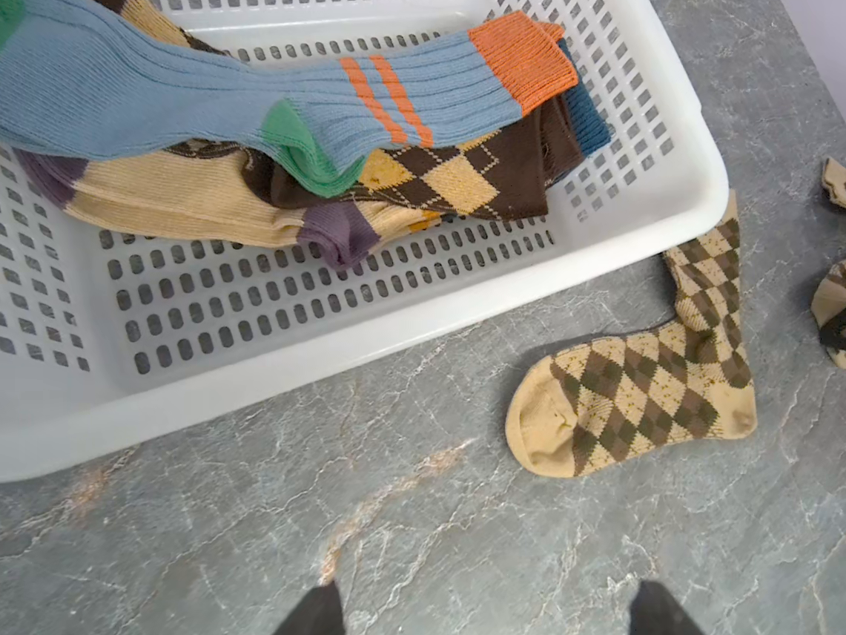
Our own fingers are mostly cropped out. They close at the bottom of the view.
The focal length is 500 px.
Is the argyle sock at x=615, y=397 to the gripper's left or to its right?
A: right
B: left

A

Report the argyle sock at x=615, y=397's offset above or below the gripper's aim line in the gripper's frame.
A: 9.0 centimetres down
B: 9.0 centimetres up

A

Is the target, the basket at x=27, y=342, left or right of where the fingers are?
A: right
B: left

B

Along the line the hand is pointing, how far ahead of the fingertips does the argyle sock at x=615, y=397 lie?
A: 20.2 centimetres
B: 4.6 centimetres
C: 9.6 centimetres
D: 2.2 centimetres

A

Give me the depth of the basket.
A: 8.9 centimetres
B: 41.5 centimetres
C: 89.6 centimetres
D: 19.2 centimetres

D

